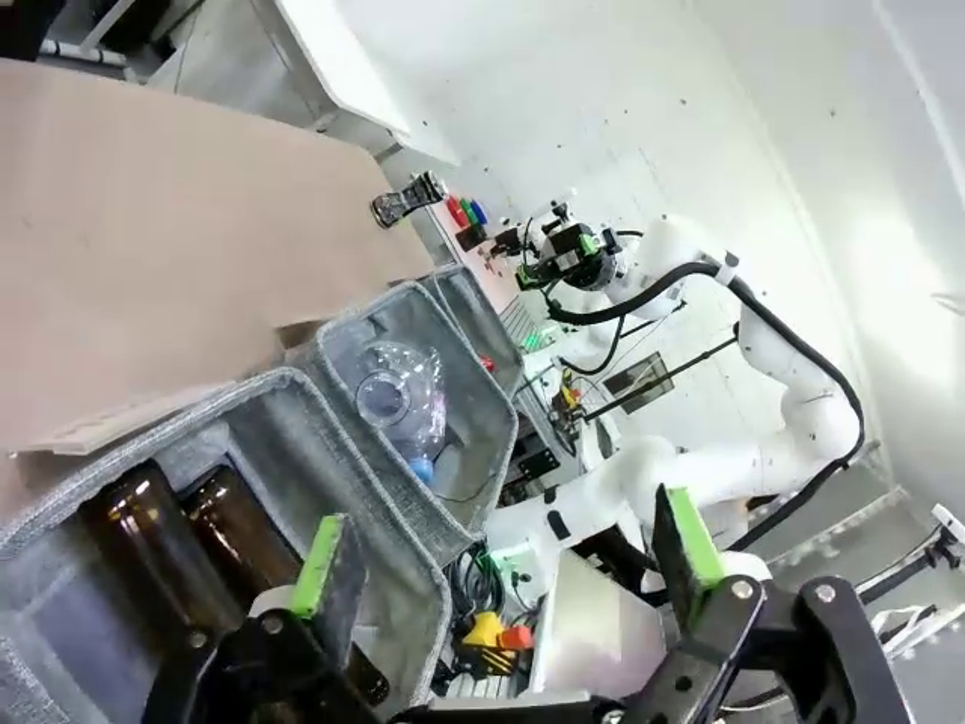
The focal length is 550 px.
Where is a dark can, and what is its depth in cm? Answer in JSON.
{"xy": [409, 201], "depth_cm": 90.9}
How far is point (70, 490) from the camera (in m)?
0.171
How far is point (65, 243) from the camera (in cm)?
29.4
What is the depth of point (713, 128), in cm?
295.8
